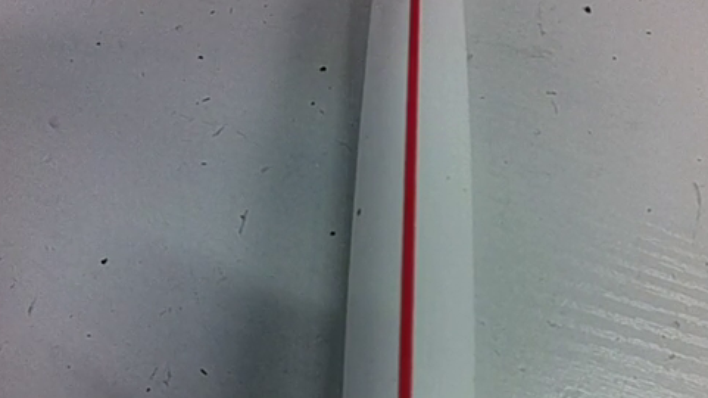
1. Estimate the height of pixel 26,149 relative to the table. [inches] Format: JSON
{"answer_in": 0.0}
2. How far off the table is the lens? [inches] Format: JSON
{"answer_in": 4.2}
